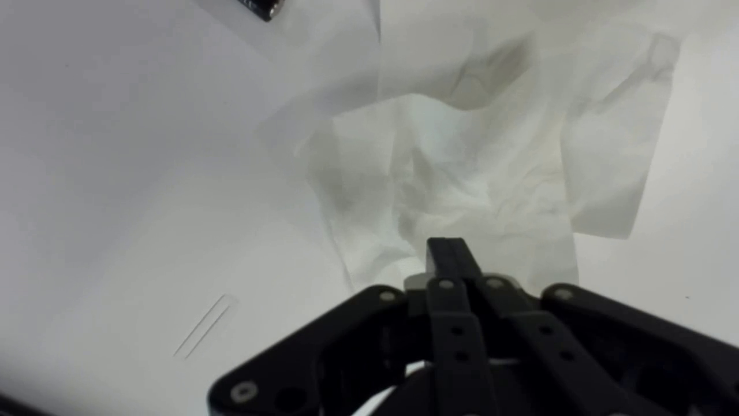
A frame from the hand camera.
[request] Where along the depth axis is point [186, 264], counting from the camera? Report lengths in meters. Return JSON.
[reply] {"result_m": 0.221}
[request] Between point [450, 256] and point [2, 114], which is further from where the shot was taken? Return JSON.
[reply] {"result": "point [2, 114]"}
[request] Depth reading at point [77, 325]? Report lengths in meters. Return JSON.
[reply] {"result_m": 0.241}
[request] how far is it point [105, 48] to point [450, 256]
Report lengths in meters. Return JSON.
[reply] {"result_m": 0.167}
